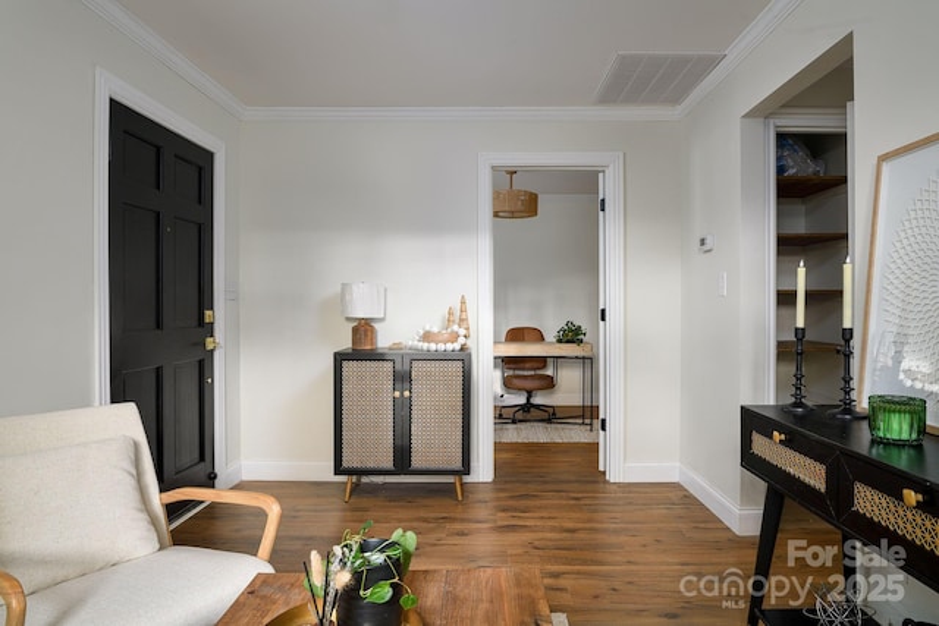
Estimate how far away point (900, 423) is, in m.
1.355
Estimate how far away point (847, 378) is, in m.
1.657
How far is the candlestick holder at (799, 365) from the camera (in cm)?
182.0
